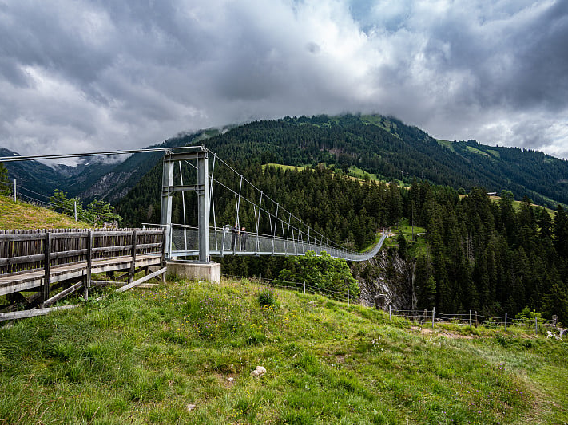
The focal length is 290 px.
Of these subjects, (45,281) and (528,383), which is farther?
(528,383)

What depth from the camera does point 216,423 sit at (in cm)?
330

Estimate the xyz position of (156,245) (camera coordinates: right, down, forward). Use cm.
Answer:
(-460, 119, 1039)

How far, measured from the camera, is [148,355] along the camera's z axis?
16.8 ft

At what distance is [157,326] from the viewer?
6463mm

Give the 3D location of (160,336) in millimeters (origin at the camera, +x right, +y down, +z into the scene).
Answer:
(-2590, 2625, 6071)

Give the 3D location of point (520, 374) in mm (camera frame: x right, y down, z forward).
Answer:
(6375, 4387, 8060)

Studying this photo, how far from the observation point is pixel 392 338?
8.23m

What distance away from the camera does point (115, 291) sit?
7657mm

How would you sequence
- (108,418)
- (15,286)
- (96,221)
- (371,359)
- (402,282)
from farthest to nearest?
(402,282), (96,221), (371,359), (15,286), (108,418)

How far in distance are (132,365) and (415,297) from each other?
69.5 m

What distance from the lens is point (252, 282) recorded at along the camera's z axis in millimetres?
14694

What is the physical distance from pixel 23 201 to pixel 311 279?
23.4 metres

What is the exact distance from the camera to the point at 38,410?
2815mm

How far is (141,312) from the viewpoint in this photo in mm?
6893

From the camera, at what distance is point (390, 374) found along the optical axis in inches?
231

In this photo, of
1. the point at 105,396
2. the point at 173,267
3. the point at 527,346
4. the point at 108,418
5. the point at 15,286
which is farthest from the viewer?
the point at 527,346

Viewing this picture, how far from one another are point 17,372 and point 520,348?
18586 millimetres

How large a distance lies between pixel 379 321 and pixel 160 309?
10842 mm

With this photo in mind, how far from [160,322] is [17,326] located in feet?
8.62

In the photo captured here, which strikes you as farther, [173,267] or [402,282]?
[402,282]

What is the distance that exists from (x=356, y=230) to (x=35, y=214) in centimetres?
6855

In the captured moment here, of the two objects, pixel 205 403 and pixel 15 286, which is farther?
pixel 15 286
